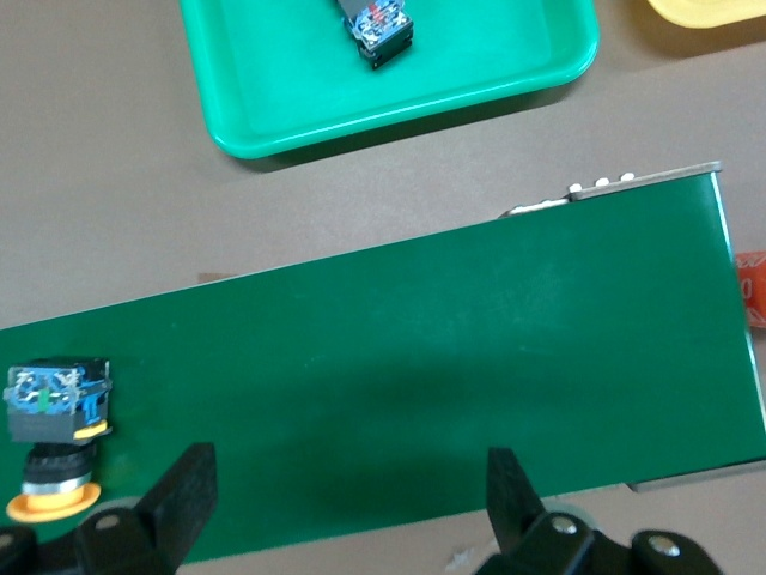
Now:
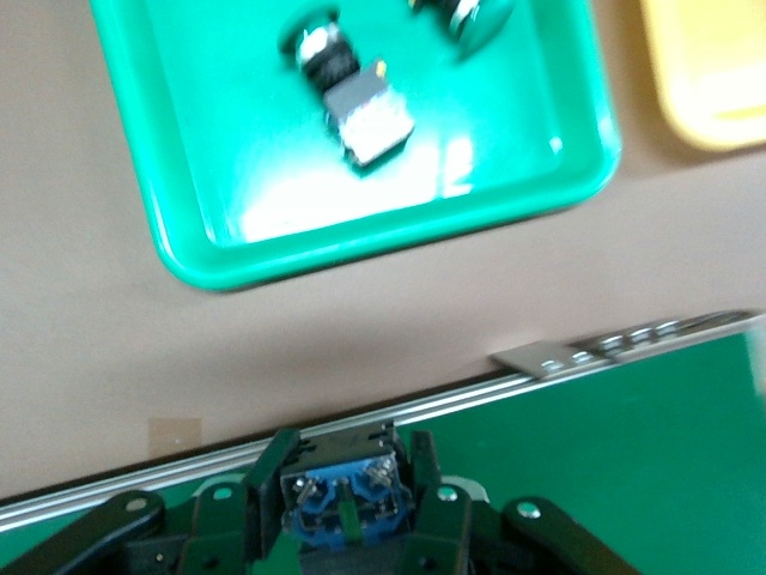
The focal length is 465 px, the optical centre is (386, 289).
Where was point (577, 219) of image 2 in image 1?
[567, 108]
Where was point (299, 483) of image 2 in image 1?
moved
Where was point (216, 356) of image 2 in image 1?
[252, 224]
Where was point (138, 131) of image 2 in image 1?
[196, 34]
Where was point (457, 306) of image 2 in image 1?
[456, 184]
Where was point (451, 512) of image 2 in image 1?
on the gripper
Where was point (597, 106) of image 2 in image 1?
out of view
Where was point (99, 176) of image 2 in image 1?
[168, 80]
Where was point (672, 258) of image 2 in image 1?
[661, 143]
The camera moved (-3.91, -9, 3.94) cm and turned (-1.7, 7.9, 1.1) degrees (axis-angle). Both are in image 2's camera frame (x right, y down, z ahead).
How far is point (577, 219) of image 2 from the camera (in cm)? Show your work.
Match in image 1: (567, 108)
Lens distortion: small
Without the rotation = (567, 108) rotated by (1.7, -7.9, -1.1) degrees = (495, 97)
Parallax in y = 97 − 219 = -122 px
Pixels from centre = 97 − 289 = -192 px
Depth = (focal length × move down − pixels from centre × move ahead) ÷ parallax = (465 × (-9) − (-192) × 3.94) ÷ (-122) = (-4185 − (-756.48)) ÷ (-122) = -3428.52 ÷ (-122) = 28.1 cm
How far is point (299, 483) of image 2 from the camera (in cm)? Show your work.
Match in image 1: it moved, so can't triangulate
Depth ≈ 12.6 cm
